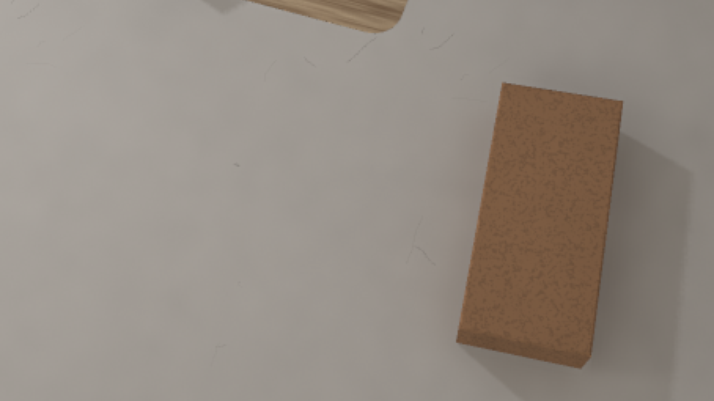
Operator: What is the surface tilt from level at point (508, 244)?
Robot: 0 degrees.
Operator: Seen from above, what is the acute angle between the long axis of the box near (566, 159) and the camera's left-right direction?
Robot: 78 degrees.
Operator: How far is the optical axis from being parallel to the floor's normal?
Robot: 20 degrees.
